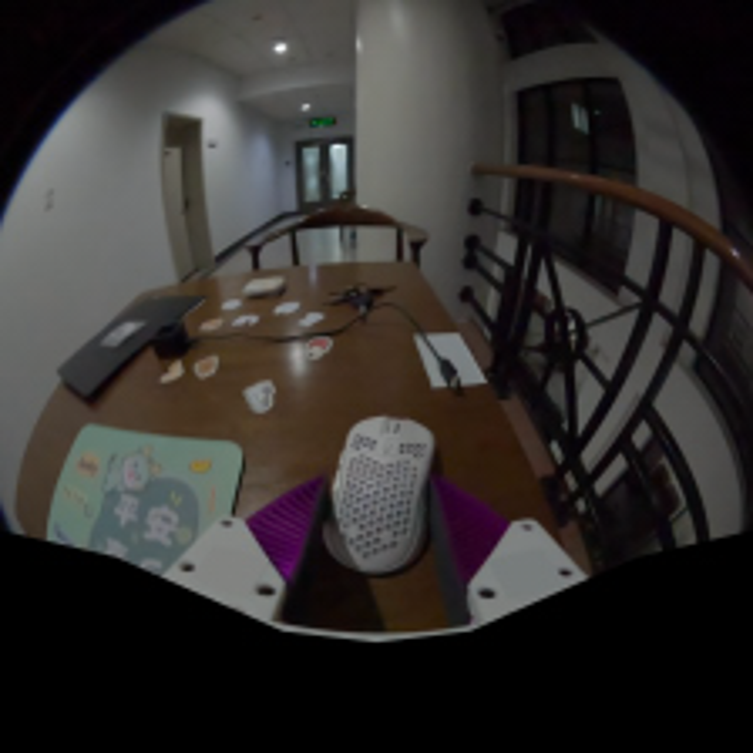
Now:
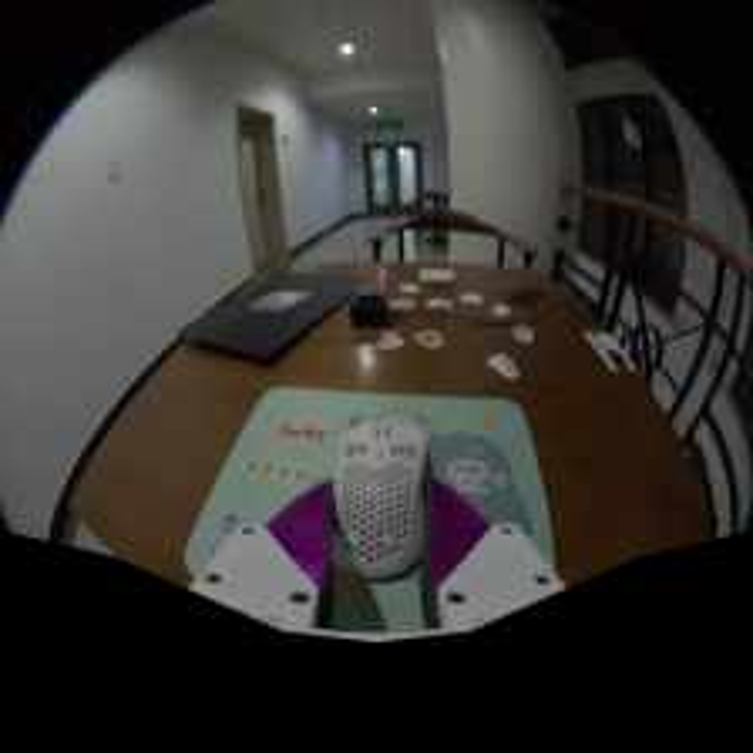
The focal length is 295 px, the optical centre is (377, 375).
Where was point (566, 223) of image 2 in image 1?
[479, 207]
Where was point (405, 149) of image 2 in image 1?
[337, 145]
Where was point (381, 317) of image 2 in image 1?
[178, 346]
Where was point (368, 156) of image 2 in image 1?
[300, 154]
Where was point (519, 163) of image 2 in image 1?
[425, 148]
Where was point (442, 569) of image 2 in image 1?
on the gripper
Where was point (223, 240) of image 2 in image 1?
[146, 253]
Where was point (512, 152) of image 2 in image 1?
[418, 138]
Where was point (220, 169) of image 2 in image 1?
[145, 182]
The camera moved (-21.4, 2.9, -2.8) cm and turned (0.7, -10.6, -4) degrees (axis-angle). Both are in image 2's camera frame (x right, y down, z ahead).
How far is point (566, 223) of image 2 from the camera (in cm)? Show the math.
Same point in image 1: (479, 207)
Lens distortion: too large to triangulate
Estimated depth ≈ 112.9 cm
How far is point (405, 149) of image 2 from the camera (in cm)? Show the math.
Same point in image 1: (337, 145)
Lens distortion: too large to triangulate
Estimated depth ≈ 515.2 cm
